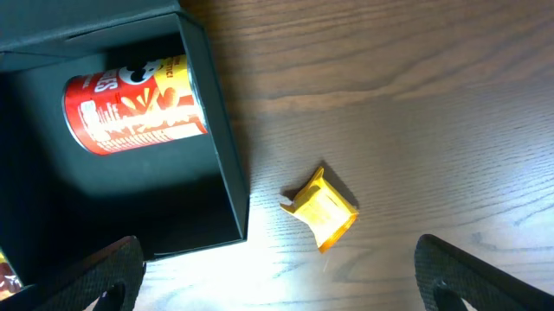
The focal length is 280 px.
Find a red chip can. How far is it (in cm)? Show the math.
Location: (133, 109)
Edges: (66, 120), (195, 93)
Span in pixels = sqrt((195 - 66)**2 + (120 - 93)**2) = 132 px
Physical span ~ 9.8 cm
Depth = focal length * physical span / span in pixels = 280 * 9.8 / 132 = 20.8 cm
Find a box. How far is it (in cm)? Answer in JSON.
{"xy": [160, 193], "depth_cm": 30.2}
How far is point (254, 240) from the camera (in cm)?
32.9
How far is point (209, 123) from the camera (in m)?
0.206
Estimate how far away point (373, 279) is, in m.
0.356
